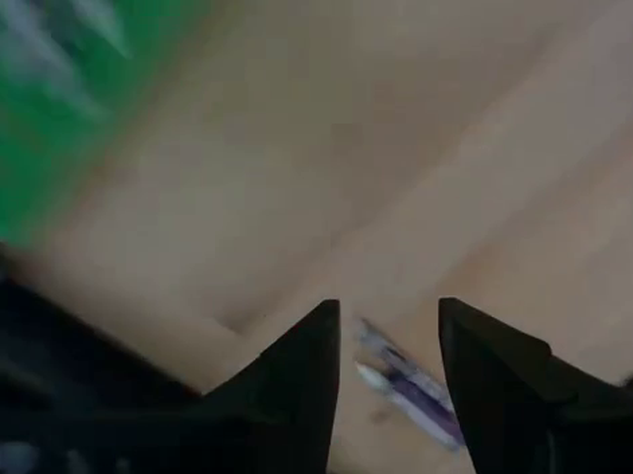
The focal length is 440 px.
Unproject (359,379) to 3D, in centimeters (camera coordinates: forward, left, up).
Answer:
(24.3, -2.5, -8.0)

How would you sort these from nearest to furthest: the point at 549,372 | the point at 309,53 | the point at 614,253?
the point at 549,372
the point at 309,53
the point at 614,253

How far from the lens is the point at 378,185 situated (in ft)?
0.633

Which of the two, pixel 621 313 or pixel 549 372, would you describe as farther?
pixel 621 313

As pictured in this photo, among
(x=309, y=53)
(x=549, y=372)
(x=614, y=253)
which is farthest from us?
(x=614, y=253)

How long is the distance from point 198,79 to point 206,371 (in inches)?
5.91

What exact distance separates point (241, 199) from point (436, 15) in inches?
4.30

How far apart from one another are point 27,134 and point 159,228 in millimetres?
60

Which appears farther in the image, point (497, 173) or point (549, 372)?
point (497, 173)

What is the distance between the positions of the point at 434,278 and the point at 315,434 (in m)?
0.150

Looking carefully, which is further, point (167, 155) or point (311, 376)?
point (167, 155)

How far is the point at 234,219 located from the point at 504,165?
0.406ft

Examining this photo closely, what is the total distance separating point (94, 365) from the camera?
0.720 ft

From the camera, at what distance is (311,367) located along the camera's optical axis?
0.071 meters

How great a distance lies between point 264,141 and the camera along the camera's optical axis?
0.185m

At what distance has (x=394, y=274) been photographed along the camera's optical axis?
0.213 m

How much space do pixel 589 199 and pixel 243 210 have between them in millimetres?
161

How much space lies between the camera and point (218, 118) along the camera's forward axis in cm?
18.2

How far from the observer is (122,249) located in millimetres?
208

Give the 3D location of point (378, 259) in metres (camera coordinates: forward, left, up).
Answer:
(0.209, -0.030, -0.011)

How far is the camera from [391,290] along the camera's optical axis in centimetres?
21.7

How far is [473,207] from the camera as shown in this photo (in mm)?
197

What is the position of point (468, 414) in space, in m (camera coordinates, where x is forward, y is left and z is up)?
(0.084, -0.030, -0.035)
